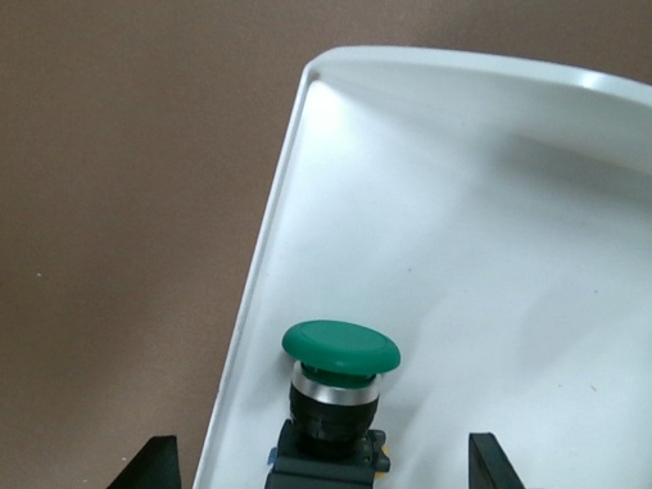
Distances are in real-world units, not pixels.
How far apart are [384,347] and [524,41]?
0.609ft

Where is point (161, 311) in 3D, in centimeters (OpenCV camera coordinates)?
(-8.7, 3.6, 26.9)

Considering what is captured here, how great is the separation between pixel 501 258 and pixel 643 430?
0.088 meters

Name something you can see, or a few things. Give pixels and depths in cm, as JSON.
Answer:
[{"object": "button", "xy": [334, 389], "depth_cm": 14.8}, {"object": "drawer wall", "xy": [257, 286], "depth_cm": 17.5}]

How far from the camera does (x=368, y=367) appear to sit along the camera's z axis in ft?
0.488

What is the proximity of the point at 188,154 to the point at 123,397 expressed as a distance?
0.445 feet

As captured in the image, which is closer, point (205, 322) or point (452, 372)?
point (452, 372)

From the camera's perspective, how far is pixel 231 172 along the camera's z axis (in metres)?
0.262

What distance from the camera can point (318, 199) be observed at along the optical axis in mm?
175

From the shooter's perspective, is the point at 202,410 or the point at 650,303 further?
the point at 202,410

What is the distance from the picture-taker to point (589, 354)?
181 millimetres

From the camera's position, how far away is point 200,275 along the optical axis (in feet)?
0.875

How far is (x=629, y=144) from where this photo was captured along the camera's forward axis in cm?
15.4

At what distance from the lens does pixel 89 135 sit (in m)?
0.264

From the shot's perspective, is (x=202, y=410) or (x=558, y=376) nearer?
(x=558, y=376)

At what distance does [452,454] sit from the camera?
0.184 m

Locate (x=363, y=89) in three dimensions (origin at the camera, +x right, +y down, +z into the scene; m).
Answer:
(0.013, -0.054, 0.174)

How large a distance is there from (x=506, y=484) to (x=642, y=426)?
0.340 feet
